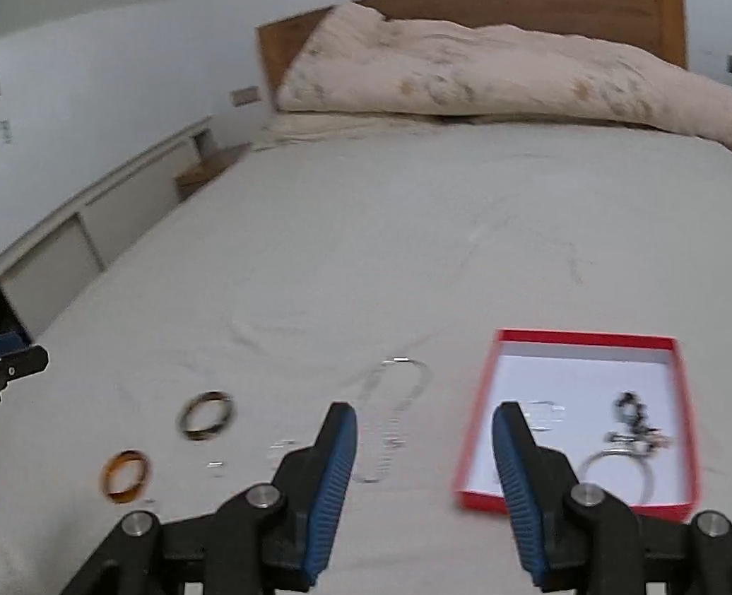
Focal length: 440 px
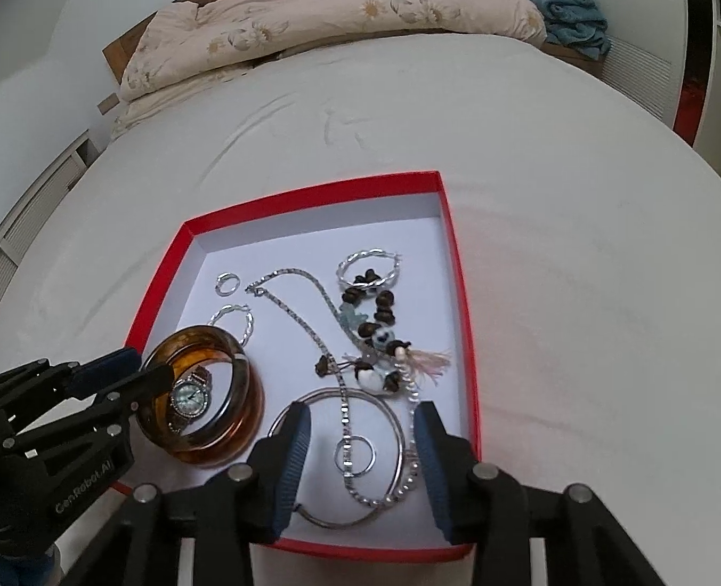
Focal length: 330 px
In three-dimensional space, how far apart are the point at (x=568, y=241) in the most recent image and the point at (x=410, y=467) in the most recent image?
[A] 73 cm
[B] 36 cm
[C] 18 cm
C
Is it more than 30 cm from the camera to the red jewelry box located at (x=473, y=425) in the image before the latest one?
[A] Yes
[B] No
A
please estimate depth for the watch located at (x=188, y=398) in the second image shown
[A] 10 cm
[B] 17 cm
B
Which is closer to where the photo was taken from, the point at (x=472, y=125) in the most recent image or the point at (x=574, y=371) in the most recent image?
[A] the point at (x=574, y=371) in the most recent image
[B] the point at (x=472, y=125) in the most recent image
A
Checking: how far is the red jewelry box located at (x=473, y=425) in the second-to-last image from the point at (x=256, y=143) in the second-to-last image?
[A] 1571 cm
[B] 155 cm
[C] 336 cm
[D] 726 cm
B
